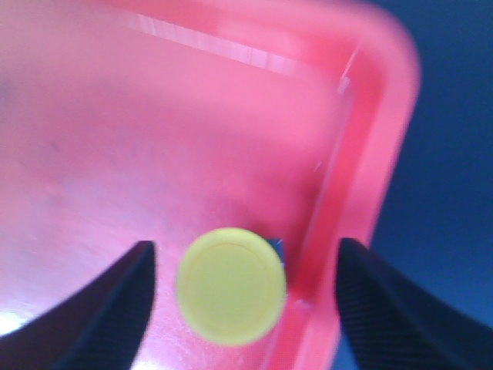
Q: Set the gripper width for the yellow-capped push-button switch: how wide is it?
(A) 26 mm (B) 39 mm (C) 59 mm
A: (B) 39 mm
Q: Compute the depth of the yellow-capped push-button switch in camera coordinates.
(A) 137 mm (B) 285 mm
A: (A) 137 mm
